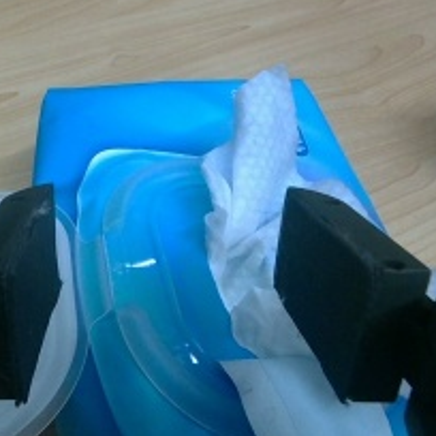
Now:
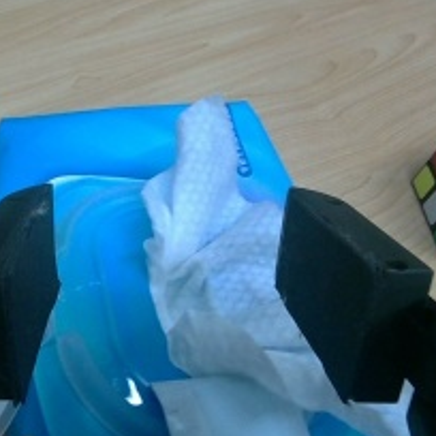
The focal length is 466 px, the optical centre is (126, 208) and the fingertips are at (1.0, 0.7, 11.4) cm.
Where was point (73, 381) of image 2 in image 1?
[136, 356]
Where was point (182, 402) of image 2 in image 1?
[255, 382]
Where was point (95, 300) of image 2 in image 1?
[154, 273]
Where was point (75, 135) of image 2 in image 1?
[126, 108]
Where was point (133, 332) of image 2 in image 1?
[196, 307]
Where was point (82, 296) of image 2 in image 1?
[141, 269]
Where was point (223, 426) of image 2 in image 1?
[301, 409]
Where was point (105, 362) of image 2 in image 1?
[169, 337]
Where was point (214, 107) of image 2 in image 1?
[277, 79]
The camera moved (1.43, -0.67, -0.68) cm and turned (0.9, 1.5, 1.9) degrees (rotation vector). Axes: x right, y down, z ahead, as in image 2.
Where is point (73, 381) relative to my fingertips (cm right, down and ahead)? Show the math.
Match in image 1: (136, 356)
Lens distortion: small
Without the rotation = (136, 356) rotated by (-0.9, -1.5, -1.9) degrees = (129, 364)
Parallax in x = 129 - 73 = 56 px
Pixels from centre = 129 - 126 = 3 px
Depth = (focal length * move right - pixels from centre * move ahead) / parallax = (466 * 1.43 - 3 * (-0.68)) / 56 = (666.38 - (-2.04)) / 56 = 668.42 / 56 = 11.9 cm
Right of the camera = (x - centre x) * depth / focal length = (73 - 126) * 11.9 / 466 = -1.4 cm
Down from the camera = (y - centre y) * depth / focal length = (381 - 208) * 11.9 / 466 = 4.4 cm
Offset = (right, down, depth) - fingertips = (-1.4, 4.4, 11.9) - (1.0, 0.7, 11.4) = (-2.4, 3.7, 0.5) cm
Would the fingertips close on that exact spot? no
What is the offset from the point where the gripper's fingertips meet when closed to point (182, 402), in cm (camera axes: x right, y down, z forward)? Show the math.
Match in image 1: (255, 382)
Lens distortion: small
Without the rotation = (255, 382) rotated by (-0.9, -1.5, -1.9) degrees = (248, 385)
Parallax in x = 248 - 182 = 66 px
Pixels from centre = 248 - 126 = 122 px
Depth = (focal length * move right - pixels from centre * move ahead) / parallax = (466 * 1.43 - 122 * (-0.68)) / 66 = (666.38 - (-82.96)) / 66 = 749.34 / 66 = 11.4 cm
Right of the camera = (x - centre x) * depth / focal length = (182 - 126) * 11.4 / 466 = 1.4 cm
Down from the camera = (y - centre y) * depth / focal length = (402 - 208) * 11.4 / 466 = 4.7 cm
Offset = (right, down, depth) - fingertips = (1.4, 4.7, 11.4) - (1.0, 0.7, 11.4) = (0.4, 4.0, 0.0) cm
Would the fingertips close on that exact spot? no
